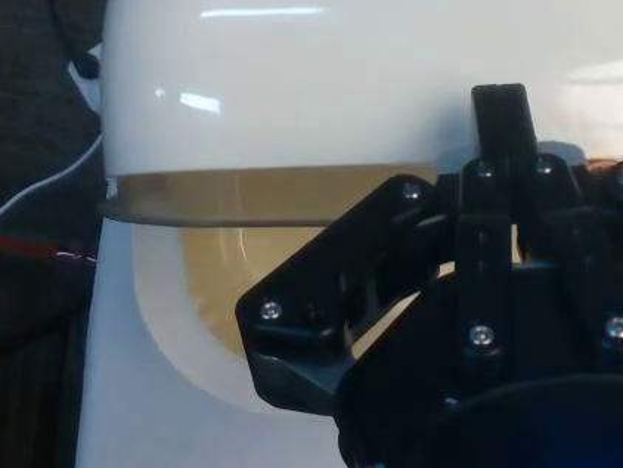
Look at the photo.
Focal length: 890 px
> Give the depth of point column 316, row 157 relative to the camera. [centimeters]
Somewhere near 28.4 centimeters.
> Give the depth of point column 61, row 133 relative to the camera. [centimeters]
Somewhere near 142.6 centimeters.
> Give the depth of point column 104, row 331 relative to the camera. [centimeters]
Somewhere near 59.1 centimeters.
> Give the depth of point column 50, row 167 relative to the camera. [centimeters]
Somewhere near 143.4 centimeters.
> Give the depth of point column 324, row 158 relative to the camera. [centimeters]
Somewhere near 28.4 centimeters.
